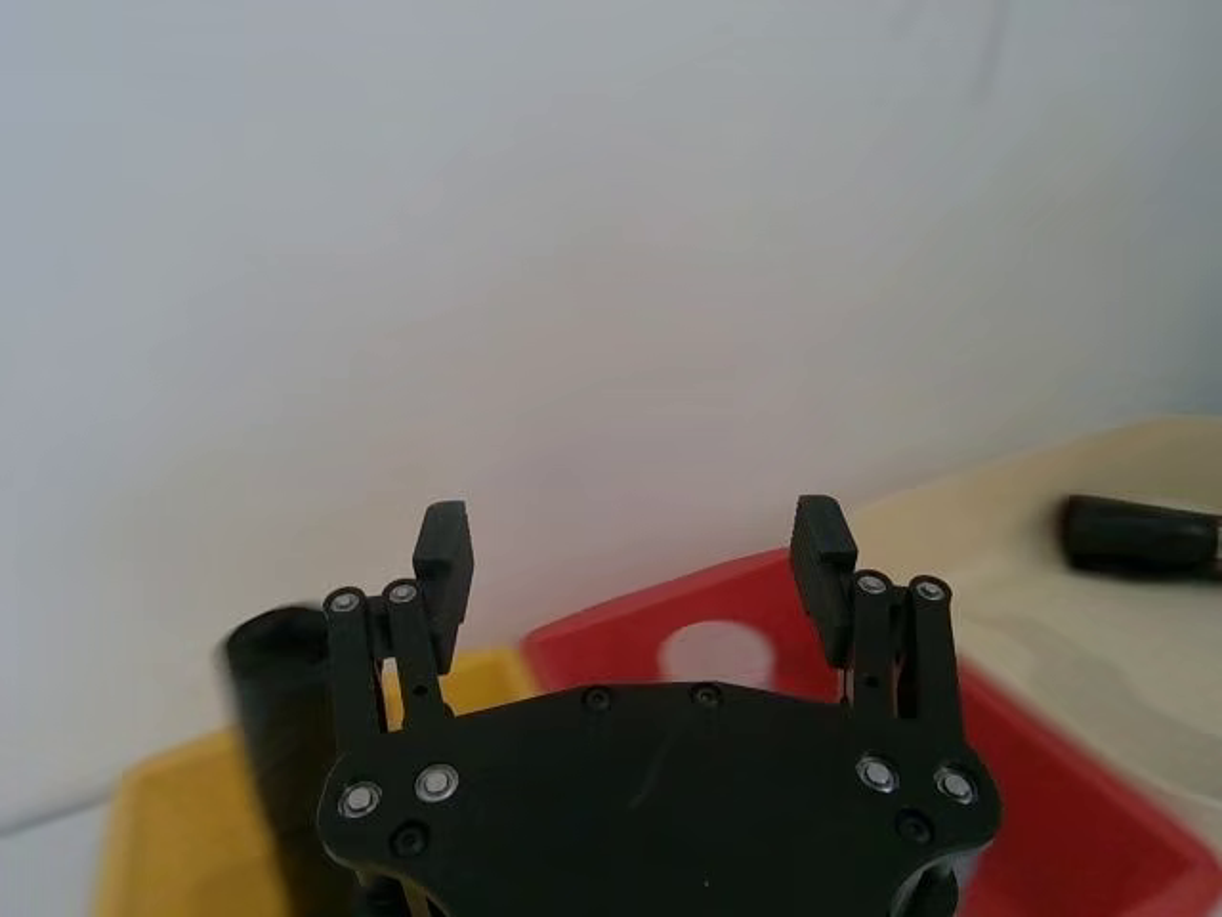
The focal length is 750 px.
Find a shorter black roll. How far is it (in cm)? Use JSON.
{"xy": [1142, 535], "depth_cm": 55.2}
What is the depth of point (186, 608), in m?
0.370
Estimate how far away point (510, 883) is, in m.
0.091
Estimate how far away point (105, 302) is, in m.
0.313
